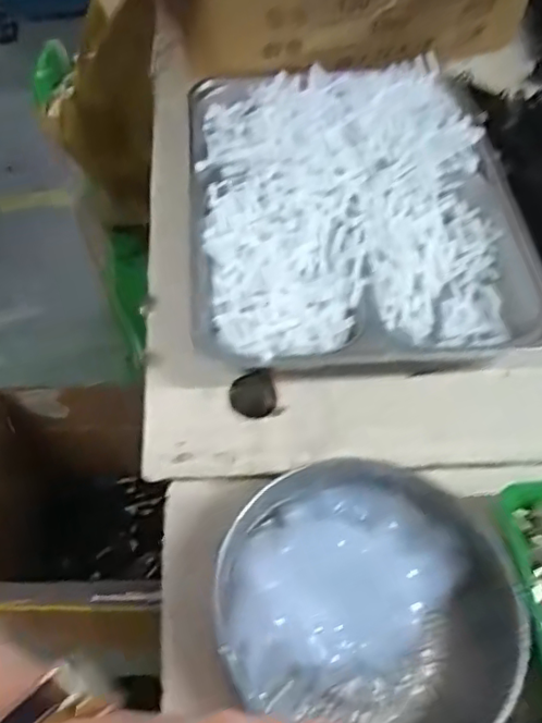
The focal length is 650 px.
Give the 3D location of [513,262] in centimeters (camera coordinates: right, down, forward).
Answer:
(15.8, -6.5, 44.6)

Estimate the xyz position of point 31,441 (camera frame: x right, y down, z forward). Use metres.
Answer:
(-0.303, 0.101, 0.802)

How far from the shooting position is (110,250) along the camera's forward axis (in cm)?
115.6

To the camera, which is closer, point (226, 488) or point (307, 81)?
point (226, 488)

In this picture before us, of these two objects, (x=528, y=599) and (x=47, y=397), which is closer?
(x=528, y=599)

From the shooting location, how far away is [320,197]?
0.45 metres

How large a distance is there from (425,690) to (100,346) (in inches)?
40.64

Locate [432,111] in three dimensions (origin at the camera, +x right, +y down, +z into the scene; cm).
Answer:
(12.3, -19.3, 51.4)

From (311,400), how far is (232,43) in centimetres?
30.1

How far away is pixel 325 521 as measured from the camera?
35.4cm

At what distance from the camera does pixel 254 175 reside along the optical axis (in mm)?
458

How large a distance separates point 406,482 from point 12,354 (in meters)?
1.11

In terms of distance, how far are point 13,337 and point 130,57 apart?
0.81 meters

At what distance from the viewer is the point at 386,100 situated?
51.7 cm

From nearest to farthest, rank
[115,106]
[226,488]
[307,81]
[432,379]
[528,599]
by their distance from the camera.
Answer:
1. [528,599]
2. [226,488]
3. [432,379]
4. [307,81]
5. [115,106]

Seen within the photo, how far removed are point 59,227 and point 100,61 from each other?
0.96 metres

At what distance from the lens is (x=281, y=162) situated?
0.46 metres

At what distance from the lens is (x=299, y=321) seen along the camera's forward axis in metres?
0.41

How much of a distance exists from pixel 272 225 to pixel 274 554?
21.8 centimetres

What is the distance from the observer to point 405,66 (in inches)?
20.78

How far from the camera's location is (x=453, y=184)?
0.47 metres

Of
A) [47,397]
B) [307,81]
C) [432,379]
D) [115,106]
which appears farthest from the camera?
[47,397]

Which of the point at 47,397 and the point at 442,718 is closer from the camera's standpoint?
the point at 442,718
